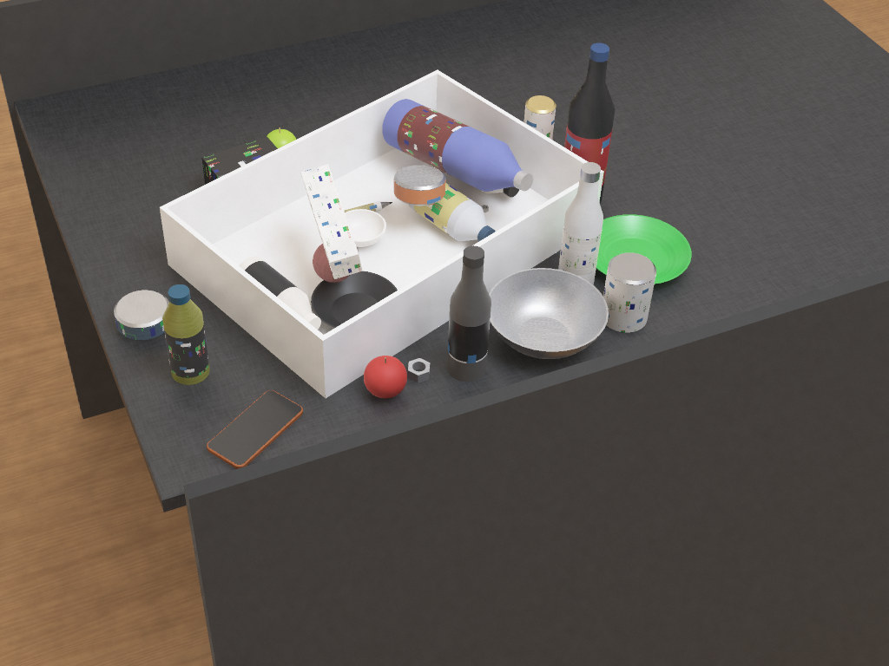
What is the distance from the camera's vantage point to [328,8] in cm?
260.8

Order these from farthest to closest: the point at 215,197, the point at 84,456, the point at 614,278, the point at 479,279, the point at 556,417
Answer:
the point at 84,456 > the point at 215,197 > the point at 614,278 > the point at 479,279 > the point at 556,417

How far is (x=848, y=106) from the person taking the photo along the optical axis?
8.318ft

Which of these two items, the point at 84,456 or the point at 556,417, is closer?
the point at 556,417

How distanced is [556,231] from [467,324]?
0.345m

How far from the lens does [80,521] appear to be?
2.854 metres

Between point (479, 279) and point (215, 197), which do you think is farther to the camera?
point (215, 197)

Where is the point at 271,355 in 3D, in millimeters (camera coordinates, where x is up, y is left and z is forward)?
(-35, 264, 1998)

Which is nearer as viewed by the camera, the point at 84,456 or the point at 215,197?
the point at 215,197

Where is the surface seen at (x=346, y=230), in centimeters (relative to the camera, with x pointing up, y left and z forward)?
(15.7, 14.9, 199.9)

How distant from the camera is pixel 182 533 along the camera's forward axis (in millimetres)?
2840

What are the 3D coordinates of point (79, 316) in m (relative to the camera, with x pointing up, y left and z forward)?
(0.037, 0.797, 2.859)

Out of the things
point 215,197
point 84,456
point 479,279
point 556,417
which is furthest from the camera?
point 84,456

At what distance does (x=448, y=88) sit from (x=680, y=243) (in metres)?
0.509

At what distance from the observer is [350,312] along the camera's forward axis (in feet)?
6.767

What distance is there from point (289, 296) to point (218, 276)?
0.381ft

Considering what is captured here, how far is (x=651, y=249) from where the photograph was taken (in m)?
2.202

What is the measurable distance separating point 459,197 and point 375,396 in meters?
0.416

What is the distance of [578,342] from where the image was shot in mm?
2027

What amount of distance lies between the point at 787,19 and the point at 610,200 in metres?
0.764

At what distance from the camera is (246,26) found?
255.8 centimetres

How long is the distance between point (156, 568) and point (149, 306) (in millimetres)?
941

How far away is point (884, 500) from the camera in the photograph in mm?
2069
